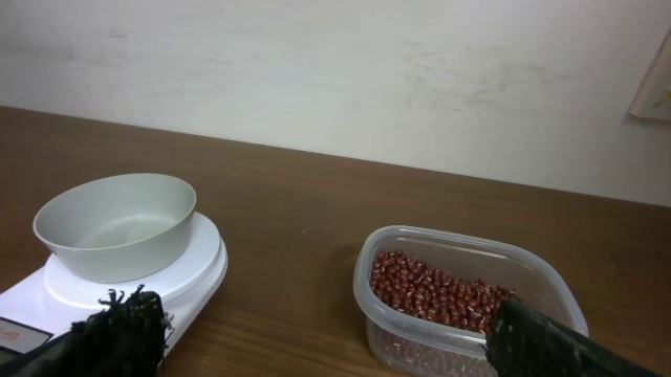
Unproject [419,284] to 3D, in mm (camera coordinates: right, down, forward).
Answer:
(73, 81, 285)

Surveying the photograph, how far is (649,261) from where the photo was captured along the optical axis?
1.380ft

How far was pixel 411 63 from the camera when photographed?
0.538 m

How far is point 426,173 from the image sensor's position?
599mm

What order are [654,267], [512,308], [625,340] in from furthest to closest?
[654,267]
[625,340]
[512,308]

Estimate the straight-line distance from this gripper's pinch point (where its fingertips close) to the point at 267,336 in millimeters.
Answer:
221

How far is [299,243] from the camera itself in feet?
1.317

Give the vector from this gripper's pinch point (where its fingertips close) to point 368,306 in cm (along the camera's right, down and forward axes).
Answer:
(2.5, 4.6, 13.9)

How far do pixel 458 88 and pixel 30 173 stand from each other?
66.3 cm

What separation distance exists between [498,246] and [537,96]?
0.335 metres

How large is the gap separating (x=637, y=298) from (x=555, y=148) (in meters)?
0.263

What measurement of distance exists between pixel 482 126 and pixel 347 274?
35.9 cm

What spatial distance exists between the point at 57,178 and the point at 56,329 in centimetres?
32.8

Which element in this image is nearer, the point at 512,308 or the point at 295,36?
the point at 512,308

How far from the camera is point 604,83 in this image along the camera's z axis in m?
0.491

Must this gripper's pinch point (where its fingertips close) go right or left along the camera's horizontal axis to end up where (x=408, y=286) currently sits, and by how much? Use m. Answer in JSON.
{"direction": "right", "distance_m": 0.063}

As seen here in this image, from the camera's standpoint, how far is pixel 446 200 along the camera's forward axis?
1.696 ft

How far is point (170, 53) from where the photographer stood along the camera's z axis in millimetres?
617

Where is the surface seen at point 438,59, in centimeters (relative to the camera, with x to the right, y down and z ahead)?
(16.4, -20.0, 52.6)

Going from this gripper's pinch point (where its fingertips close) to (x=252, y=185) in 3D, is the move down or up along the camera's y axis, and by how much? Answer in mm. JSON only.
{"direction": "up", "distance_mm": 38}

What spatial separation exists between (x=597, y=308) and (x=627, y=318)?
25mm

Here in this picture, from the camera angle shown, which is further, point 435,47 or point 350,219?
point 435,47

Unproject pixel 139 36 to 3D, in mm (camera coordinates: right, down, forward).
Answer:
(-351, -277, 614)

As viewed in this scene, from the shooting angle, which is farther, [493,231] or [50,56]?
[50,56]

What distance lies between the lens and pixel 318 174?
0.565 meters

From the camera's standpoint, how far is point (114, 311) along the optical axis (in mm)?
77

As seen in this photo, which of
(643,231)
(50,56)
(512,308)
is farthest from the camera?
(50,56)
